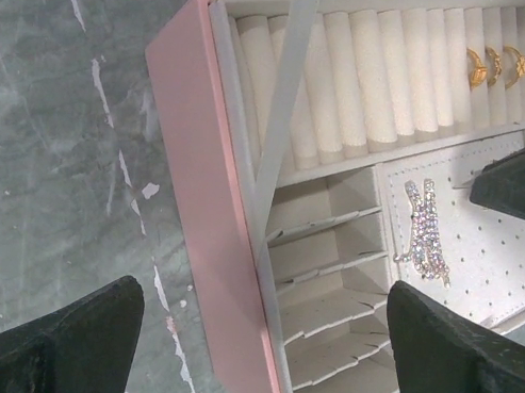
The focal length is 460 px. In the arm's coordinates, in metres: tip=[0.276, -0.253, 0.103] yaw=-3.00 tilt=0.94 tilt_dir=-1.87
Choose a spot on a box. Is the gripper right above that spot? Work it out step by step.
Box: pixel (304, 305)
Where the gripper would land: (235, 278)
Gap right in the image ~ 0.045 m
Gap up in the image ~ -0.020 m
Image right, in the arm's axes = (cos(yaw), sin(yaw)) = (cos(-3.00), sin(-3.00)) = (-0.990, -0.141)
Image up, in the arm's axes = (-sin(yaw), cos(yaw)) = (0.141, -0.990)
Move = gap right * image right + gap up * image up = 0.045 * (-0.990, -0.141) + (-0.020) * (0.141, -0.990) = (-0.047, 0.013) m
Target = tip + move = (0.276, -0.253) + (-0.047, 0.013) = (0.229, -0.240) m
Length of the move = sqrt((-0.047)**2 + 0.013**2) = 0.049 m
Lined up (within 0.02 m)? 0.049 >= 0.02, so no
